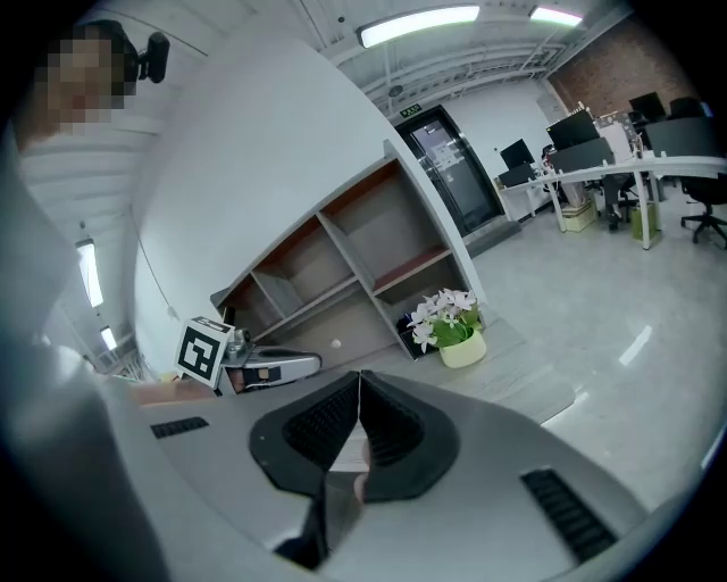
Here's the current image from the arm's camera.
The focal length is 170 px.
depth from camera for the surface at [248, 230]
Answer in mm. 628mm.
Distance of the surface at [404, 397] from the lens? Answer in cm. 7.5cm.
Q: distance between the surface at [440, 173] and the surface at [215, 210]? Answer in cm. 335.9cm.
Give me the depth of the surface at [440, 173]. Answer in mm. 2617mm.
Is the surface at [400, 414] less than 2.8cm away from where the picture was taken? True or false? False.
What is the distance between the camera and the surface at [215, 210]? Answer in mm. 630mm.
